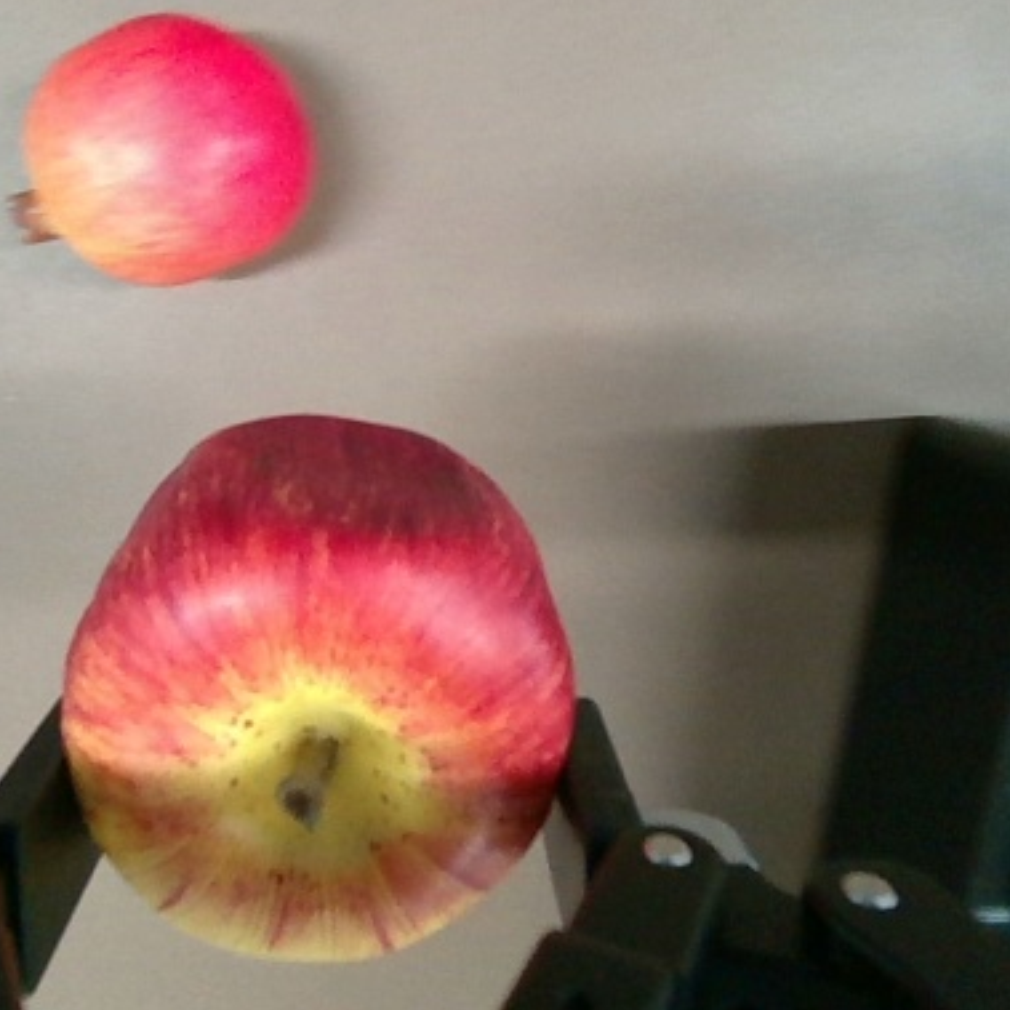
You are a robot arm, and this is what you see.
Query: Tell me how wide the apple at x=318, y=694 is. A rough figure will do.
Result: About 7 centimeters across.
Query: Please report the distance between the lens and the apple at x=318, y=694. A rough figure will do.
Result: Looks like 13 centimeters.
